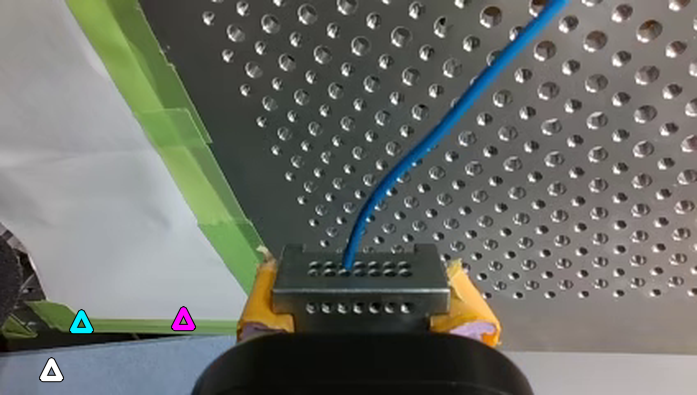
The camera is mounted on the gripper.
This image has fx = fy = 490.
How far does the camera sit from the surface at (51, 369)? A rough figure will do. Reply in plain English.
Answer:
That's 22 inches.
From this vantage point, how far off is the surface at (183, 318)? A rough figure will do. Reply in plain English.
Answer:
The surface at (183, 318) sits about 19 inches away.
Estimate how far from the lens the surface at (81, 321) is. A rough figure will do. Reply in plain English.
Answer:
Estimated at 21 inches.
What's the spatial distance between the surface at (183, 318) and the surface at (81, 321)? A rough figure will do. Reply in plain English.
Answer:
I get 6 inches.
